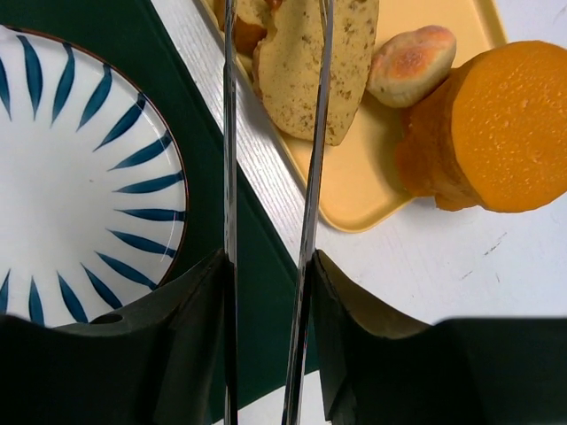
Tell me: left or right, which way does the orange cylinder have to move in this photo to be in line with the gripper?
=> Left.
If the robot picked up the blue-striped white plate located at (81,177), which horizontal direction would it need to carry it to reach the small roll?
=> Right.
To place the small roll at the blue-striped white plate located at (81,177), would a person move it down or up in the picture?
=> Down.
